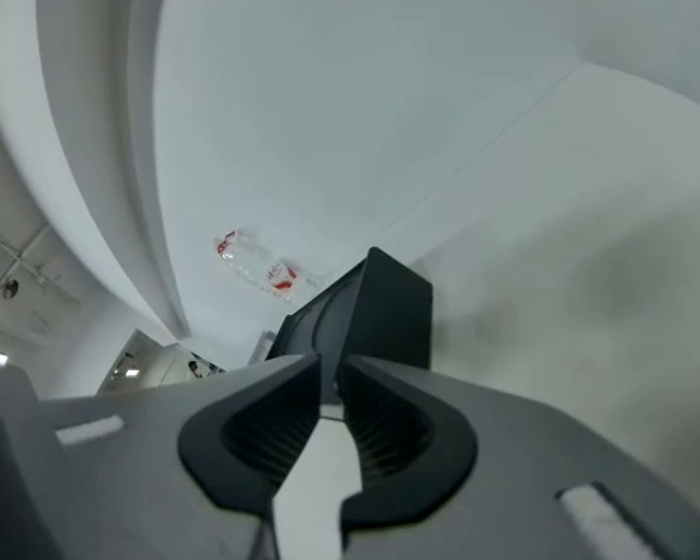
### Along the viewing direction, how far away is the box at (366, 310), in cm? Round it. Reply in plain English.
The box at (366, 310) has a depth from the camera of 18 centimeters.

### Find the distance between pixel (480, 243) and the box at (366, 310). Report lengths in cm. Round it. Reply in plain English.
A straight line from pixel (480, 243) to the box at (366, 310) would be 13 centimeters long.

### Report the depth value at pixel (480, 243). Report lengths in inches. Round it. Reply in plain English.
Pixel (480, 243) is at a depth of 8 inches.

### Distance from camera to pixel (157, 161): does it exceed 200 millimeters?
Yes

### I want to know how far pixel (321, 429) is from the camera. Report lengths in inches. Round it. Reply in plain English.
Along the camera's viewing axis, pixel (321, 429) is 11 inches out.

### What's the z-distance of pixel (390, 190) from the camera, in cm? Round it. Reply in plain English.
Seen from the camera, pixel (390, 190) lies at a depth of 36 centimeters.

